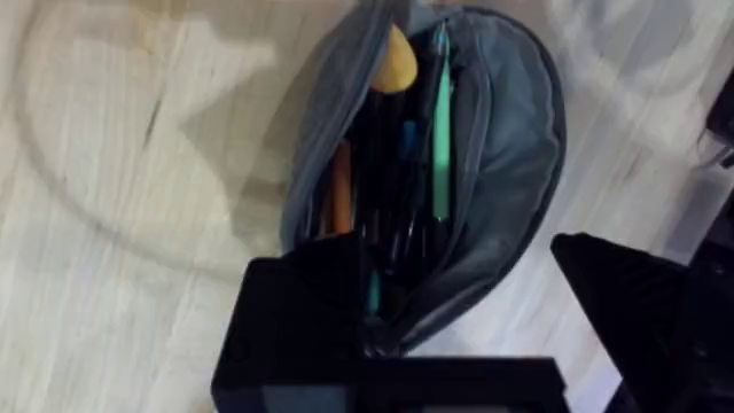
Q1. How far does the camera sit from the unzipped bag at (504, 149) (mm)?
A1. 227 millimetres.

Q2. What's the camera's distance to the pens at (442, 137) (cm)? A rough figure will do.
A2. 25 centimetres.

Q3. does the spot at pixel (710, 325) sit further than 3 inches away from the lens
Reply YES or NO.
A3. YES.

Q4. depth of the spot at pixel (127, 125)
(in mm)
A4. 234 millimetres.

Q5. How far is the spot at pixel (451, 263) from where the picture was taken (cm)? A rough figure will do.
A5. 24 centimetres.

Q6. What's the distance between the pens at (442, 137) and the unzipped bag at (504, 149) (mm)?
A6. 38 millimetres.

